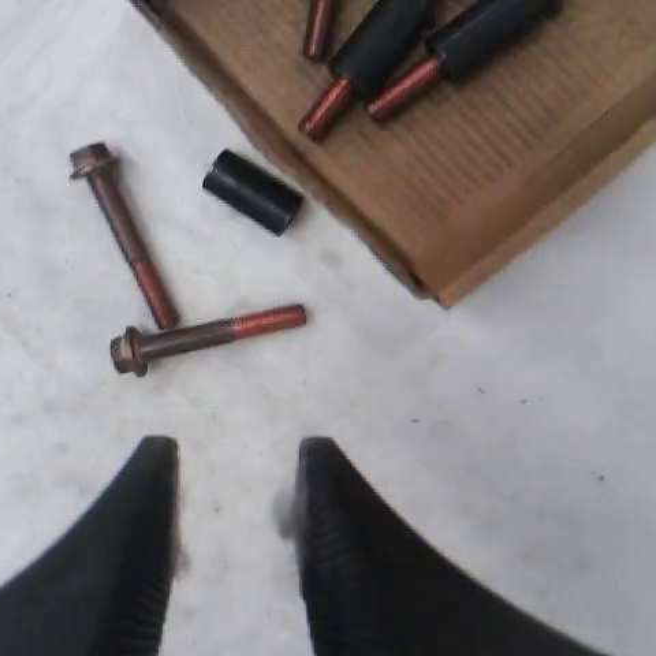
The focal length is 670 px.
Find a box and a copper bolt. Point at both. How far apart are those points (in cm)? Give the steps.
Box: at (448, 190), depth ≈ 23.9 cm
Copper bolt: at (93, 163), depth ≈ 24.1 cm
Difference across the image ≈ 12.7 cm
Depth difference = 24.1 - 23.9 = 0.2 cm
Total distance = √(difference across the image² + depth difference²) = √(12.7² + 0.2²) = 12.7 cm
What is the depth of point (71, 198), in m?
0.259
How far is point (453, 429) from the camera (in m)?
0.252
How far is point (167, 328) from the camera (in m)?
0.255
